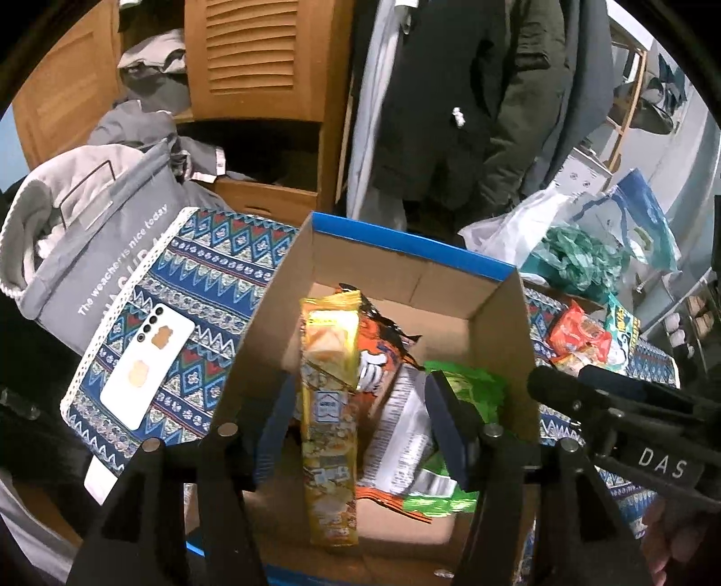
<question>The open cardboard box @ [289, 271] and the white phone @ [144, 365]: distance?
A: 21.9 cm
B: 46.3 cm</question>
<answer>A: 21.9 cm</answer>
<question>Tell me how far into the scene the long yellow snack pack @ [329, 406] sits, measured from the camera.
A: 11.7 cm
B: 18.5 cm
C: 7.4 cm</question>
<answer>B: 18.5 cm</answer>
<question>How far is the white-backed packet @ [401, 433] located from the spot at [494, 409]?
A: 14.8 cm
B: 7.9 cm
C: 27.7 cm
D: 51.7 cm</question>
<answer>B: 7.9 cm</answer>
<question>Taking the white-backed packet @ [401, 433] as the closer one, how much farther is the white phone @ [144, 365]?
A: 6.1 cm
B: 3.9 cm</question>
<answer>B: 3.9 cm</answer>
